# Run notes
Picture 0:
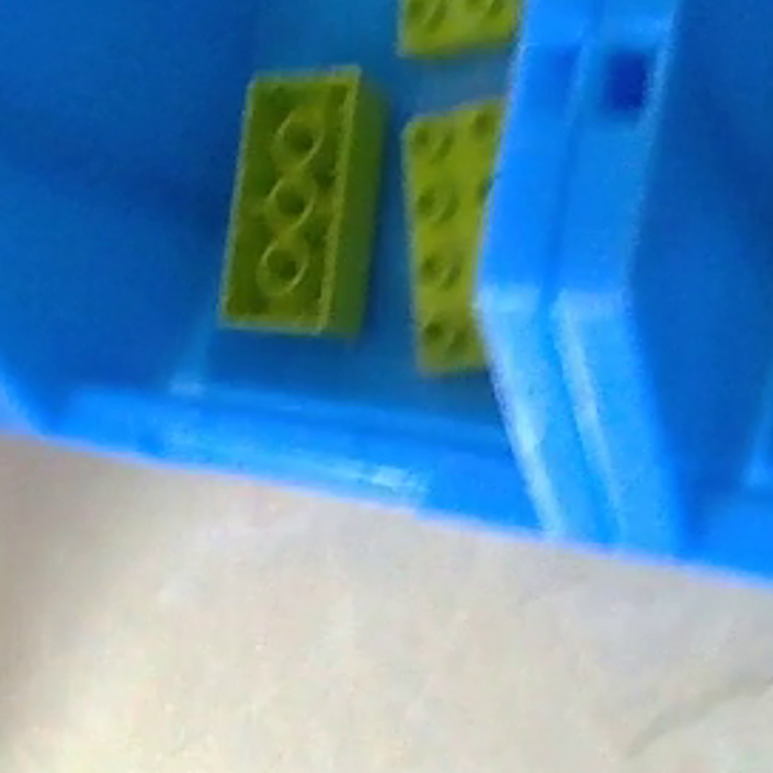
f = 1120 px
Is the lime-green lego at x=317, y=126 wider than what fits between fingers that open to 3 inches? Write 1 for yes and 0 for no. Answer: 0
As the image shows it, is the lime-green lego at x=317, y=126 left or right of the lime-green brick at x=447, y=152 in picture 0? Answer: Left
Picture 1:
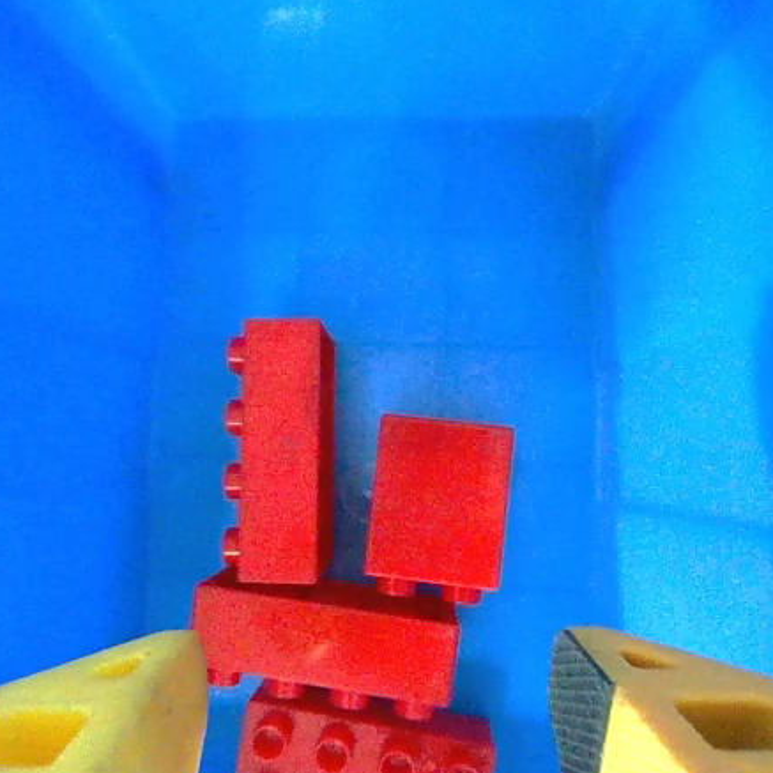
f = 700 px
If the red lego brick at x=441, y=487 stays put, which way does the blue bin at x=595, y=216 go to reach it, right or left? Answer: Left
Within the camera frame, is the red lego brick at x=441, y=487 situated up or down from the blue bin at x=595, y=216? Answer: Down
